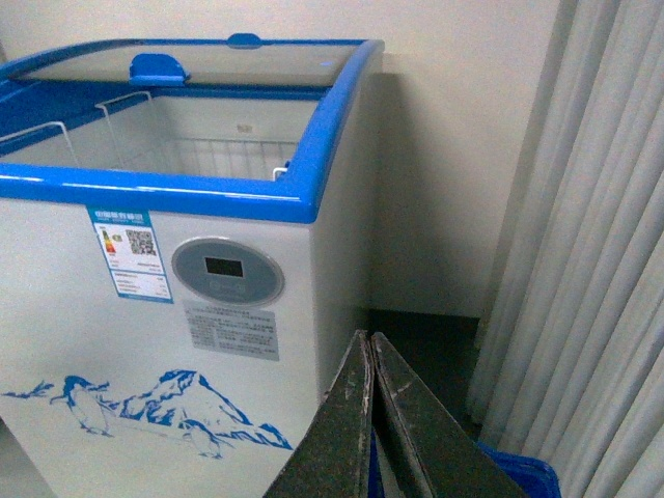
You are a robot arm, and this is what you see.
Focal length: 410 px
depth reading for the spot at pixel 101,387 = 0.528m
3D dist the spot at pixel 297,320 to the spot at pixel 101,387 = 0.314m
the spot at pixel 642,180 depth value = 0.431m
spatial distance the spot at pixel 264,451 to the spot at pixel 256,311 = 0.240m
